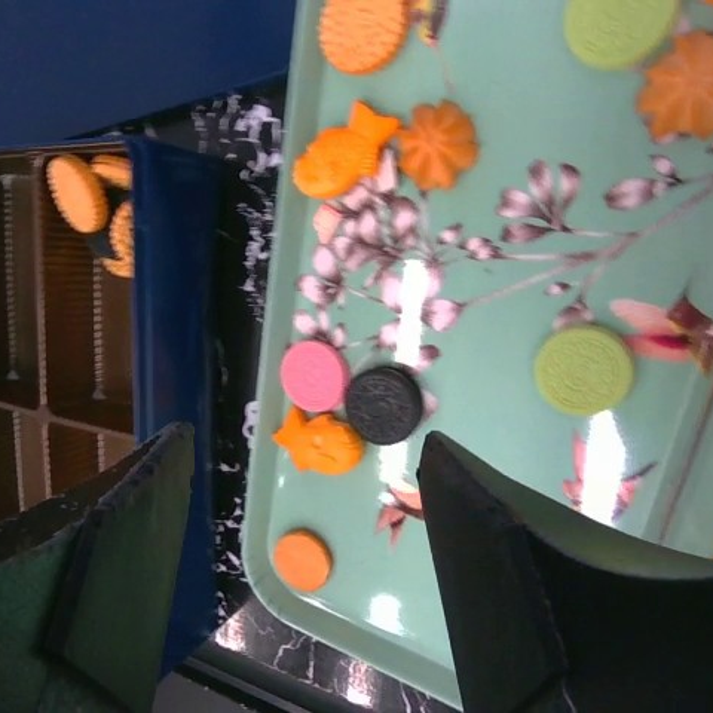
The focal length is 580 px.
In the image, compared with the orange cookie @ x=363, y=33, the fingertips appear lower.
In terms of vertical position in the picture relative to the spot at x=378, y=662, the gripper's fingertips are further up.
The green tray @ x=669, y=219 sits 21.1 cm from the gripper's fingertips.
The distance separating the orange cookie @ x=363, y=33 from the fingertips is 24.1 cm.
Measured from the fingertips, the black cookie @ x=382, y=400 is 18.4 cm away.
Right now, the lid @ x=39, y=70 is 43.5 cm from the gripper tips.
